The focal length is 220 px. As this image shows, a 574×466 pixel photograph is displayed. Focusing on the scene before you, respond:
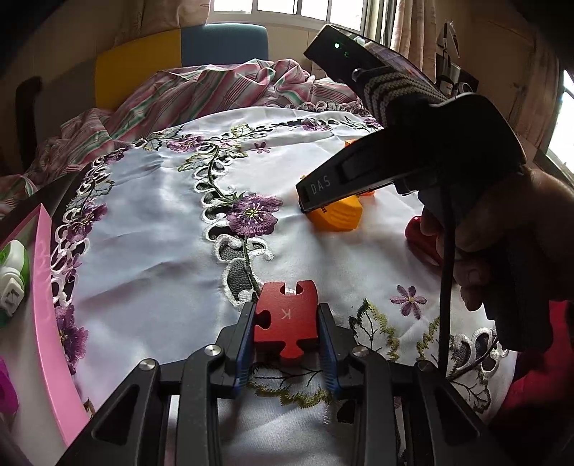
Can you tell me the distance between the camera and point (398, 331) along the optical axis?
0.120 metres

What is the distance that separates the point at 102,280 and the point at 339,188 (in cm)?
17.4

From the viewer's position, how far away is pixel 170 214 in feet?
0.590

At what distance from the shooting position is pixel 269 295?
0.383 feet

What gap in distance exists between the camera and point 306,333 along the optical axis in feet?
0.324

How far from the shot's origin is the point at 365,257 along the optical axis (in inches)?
6.43

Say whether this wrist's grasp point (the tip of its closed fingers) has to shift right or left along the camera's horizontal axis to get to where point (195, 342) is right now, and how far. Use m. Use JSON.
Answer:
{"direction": "left", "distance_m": 0.050}

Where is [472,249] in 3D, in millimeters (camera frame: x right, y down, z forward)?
(86, -1, 74)

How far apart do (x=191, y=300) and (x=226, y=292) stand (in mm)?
23

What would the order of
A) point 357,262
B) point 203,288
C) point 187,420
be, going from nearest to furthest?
point 187,420, point 203,288, point 357,262

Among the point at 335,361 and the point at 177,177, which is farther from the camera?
the point at 177,177

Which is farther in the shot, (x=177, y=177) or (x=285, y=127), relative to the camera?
(x=285, y=127)

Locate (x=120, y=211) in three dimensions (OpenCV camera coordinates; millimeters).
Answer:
(-170, -41, 178)

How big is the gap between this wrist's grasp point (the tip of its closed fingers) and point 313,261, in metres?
0.043

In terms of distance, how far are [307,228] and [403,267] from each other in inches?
3.34

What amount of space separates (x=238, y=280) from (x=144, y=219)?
116mm

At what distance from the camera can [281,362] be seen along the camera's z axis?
0.314 feet

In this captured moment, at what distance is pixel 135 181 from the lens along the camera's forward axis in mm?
215

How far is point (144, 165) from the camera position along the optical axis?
0.798ft

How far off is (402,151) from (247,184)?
177mm

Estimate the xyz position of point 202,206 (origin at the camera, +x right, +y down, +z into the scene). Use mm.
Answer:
(-76, -41, 190)

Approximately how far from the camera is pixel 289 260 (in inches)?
6.17

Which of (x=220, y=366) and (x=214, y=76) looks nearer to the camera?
(x=220, y=366)

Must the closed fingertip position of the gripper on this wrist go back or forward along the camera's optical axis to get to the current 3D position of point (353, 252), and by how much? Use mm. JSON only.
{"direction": "forward", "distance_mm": 36}

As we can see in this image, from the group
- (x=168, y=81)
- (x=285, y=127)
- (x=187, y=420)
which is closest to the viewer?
(x=187, y=420)

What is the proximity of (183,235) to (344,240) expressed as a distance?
0.426 feet

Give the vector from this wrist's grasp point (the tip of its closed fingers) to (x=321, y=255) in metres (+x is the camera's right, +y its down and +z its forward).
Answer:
(0.027, -0.031, 0.031)
